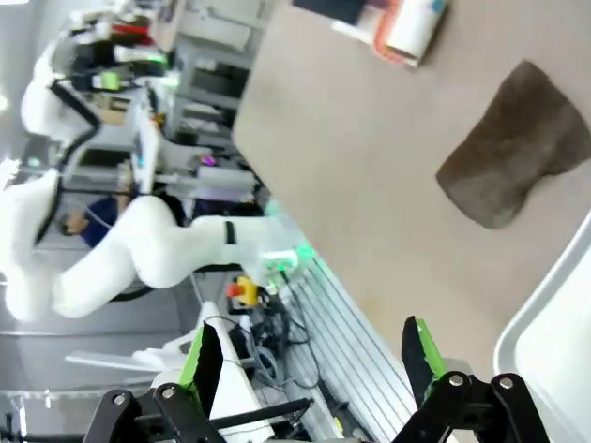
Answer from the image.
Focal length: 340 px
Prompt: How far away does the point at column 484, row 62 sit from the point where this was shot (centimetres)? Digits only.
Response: 31.9

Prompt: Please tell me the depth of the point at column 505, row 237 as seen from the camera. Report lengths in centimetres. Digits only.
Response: 30.9

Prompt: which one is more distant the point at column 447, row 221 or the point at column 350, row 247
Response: point at column 350, row 247

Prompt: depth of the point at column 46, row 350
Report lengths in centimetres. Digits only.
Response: 264.3

